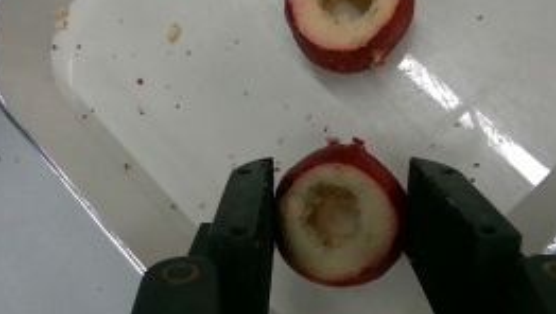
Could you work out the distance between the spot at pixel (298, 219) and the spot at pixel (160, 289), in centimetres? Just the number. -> 3.1
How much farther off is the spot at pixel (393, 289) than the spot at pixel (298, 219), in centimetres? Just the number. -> 2.9
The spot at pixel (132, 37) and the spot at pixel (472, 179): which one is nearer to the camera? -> spot at pixel (472, 179)
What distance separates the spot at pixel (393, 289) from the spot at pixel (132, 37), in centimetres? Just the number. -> 10.3
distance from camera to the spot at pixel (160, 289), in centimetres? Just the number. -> 6.2
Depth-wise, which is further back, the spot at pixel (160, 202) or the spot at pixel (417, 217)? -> spot at pixel (160, 202)
